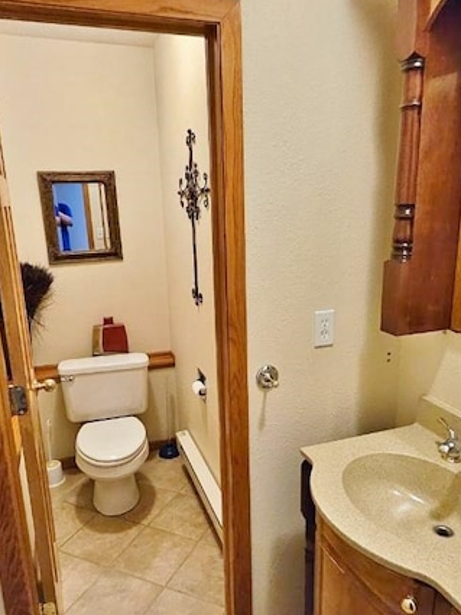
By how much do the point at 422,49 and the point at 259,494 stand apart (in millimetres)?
1353

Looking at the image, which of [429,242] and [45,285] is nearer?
[429,242]

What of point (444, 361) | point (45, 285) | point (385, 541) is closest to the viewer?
point (385, 541)

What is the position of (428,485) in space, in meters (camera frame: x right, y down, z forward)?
(0.57, 0.52, 1.32)

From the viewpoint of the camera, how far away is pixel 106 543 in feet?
7.66

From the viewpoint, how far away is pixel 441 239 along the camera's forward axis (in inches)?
51.9

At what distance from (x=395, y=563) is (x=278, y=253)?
2.79 feet

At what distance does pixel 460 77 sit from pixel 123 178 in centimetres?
214

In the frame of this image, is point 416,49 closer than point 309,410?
Yes

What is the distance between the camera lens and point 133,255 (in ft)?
10.1

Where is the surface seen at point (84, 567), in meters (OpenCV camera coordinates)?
(-0.65, 1.19, 2.17)

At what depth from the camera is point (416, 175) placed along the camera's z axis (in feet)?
4.15

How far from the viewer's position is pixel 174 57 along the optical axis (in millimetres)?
2446

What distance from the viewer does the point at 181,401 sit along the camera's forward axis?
3139mm

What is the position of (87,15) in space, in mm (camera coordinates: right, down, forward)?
(-330, -682, 1191)

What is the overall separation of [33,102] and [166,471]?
2240 mm

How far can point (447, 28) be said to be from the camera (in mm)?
1212

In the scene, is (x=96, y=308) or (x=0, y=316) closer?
(x=0, y=316)

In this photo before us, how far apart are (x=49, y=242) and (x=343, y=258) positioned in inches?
78.6

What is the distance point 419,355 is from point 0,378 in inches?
48.7

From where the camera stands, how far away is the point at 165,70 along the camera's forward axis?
2.65m

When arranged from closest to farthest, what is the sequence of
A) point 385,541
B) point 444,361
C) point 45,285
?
point 385,541 < point 444,361 < point 45,285

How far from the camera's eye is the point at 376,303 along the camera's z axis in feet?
5.09
